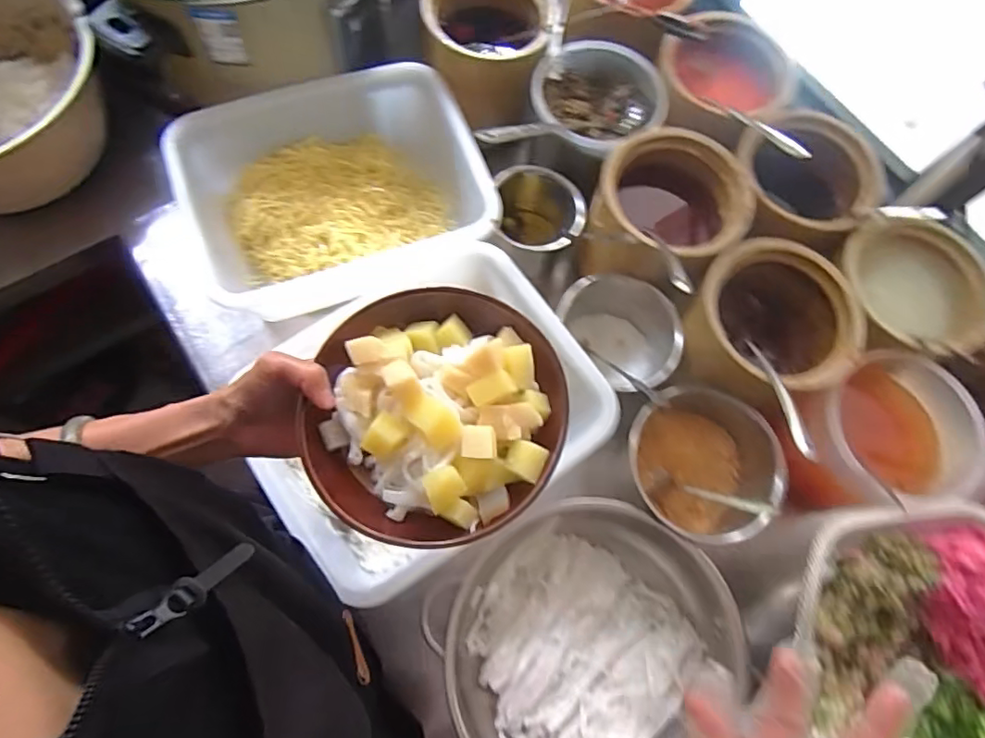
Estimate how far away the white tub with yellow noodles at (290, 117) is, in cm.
69.2
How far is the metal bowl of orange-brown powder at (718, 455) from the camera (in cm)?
61.7
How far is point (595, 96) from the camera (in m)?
0.66
